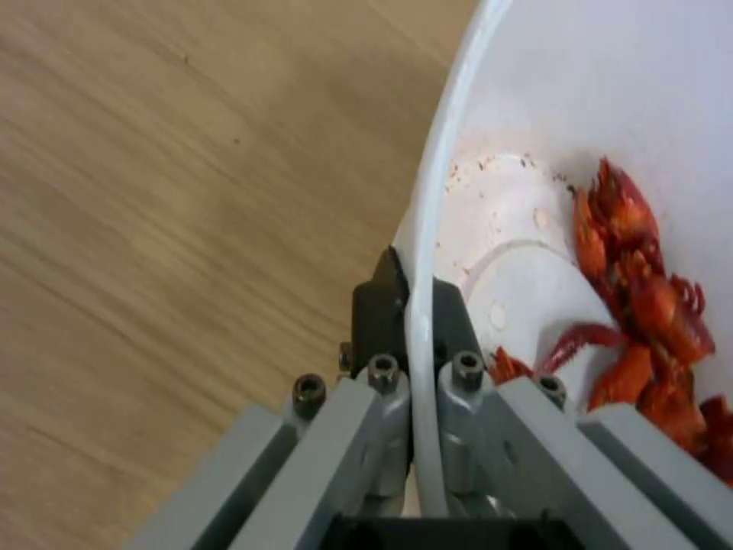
<question>what is distance of point (722, 406) to the camera
Answer in cm.</question>
<answer>17.8</answer>
<question>What is the depth value of point (323, 257), in cm?</question>
<answer>18.8</answer>
<question>Can you tell how far point (221, 252) is from the camera, in cm?</question>
<answer>17.3</answer>
<question>What's the depth to point (218, 143), in cm?</question>
<answer>18.8</answer>
